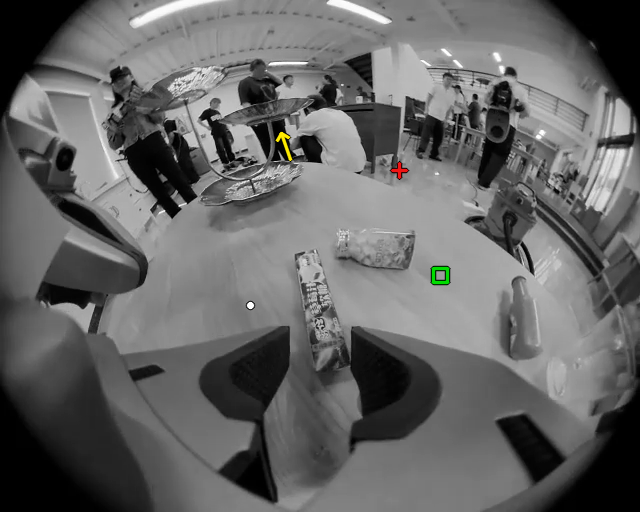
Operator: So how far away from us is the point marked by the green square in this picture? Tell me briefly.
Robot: Roughly 5.5 inches.
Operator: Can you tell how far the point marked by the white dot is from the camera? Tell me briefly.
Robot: Maybe 5.6 inches.
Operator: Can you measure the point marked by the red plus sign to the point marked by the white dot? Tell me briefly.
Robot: About 84.9 inches, straight-line.
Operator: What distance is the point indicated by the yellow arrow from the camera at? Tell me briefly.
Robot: The camera is 63.0 inches from the point indicated by the yellow arrow.
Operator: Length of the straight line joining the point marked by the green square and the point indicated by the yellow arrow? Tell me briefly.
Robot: ~87.5 inches
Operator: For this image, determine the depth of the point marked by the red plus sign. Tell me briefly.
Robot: Depth: 64.6 inches.
